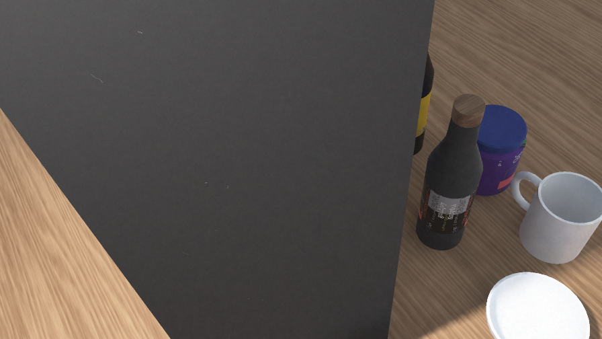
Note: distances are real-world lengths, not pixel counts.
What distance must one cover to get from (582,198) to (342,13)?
53.1cm

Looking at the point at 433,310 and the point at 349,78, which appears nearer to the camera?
the point at 349,78

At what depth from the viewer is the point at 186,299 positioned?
1.317 ft

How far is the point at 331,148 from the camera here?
0.300 meters

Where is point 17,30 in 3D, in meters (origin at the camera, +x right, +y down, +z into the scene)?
(-0.110, -0.054, 0.206)

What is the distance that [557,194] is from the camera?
0.657m

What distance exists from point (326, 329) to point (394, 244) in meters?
0.147

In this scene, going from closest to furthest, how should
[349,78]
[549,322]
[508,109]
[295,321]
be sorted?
[349,78], [295,321], [549,322], [508,109]

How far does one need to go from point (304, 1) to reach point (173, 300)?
26.2cm

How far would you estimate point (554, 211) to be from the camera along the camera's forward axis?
2.246 feet

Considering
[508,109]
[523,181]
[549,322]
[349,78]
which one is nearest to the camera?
[349,78]

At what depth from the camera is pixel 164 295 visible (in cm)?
39.0

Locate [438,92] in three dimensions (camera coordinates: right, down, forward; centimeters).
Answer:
(22.0, -12.3, 84.9)

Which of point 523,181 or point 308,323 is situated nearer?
point 308,323

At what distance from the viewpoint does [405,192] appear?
0.350 metres

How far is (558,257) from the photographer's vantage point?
0.639 metres

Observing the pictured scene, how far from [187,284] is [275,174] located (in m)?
0.131

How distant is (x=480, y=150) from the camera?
65.5 centimetres

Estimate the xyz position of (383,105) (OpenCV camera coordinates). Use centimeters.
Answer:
(4.4, -3.4, 28.2)

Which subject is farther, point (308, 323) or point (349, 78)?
point (308, 323)

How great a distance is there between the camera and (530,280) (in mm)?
606

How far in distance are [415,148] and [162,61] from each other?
0.579 meters

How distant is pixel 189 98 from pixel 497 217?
1.818ft
